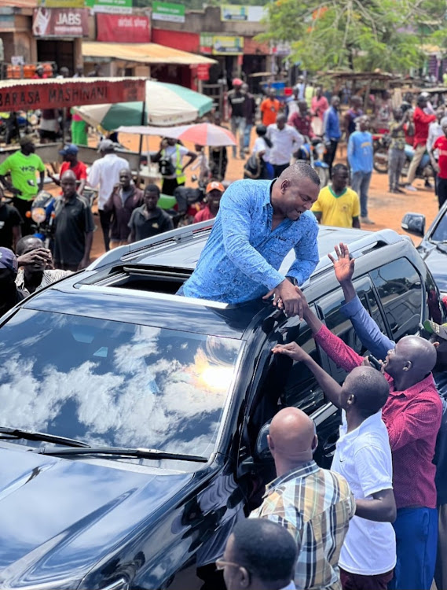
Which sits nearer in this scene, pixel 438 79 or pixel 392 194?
pixel 392 194

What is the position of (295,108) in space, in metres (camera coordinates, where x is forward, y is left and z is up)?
(25.50, -2.20, 5.66)

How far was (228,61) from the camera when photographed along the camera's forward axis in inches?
1847

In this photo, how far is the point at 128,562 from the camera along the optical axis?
117 inches

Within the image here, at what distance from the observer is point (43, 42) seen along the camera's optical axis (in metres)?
32.1

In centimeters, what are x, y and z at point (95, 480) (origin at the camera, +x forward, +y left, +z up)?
(342, 52, -76)

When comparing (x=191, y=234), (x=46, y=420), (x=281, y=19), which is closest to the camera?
(x=46, y=420)

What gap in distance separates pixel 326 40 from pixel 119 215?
2245 cm

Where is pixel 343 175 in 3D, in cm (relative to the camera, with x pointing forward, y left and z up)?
(1018, -146, 146)

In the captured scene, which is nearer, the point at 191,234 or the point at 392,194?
the point at 191,234

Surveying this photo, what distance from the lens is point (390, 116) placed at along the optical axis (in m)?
31.7

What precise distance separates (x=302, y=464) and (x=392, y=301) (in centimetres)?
255

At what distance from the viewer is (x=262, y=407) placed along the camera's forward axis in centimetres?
386

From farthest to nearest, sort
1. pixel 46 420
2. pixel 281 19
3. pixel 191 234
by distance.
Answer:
pixel 281 19 > pixel 191 234 > pixel 46 420

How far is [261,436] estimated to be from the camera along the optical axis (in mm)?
3506

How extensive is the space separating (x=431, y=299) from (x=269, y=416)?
235 centimetres

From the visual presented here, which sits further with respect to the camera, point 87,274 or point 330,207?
point 330,207

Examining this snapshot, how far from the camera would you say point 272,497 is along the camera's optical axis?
293 cm

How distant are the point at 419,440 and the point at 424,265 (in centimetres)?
230

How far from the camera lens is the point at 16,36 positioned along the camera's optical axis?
93.3 ft

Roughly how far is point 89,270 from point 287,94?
31435 mm

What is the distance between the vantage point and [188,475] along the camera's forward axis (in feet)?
11.3

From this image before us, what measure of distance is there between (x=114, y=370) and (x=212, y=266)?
83 centimetres
